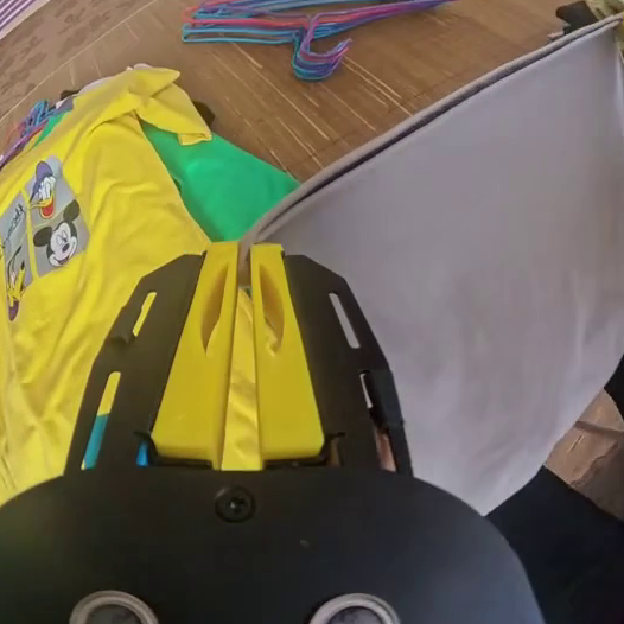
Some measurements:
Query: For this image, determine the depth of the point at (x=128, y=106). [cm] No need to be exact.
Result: The point at (x=128, y=106) sits about 30 cm away.
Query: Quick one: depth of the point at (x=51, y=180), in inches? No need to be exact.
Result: 14 in from the camera.
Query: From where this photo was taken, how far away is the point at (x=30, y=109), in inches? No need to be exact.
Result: I'd estimate 22 in.
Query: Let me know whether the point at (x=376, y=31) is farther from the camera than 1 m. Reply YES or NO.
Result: NO
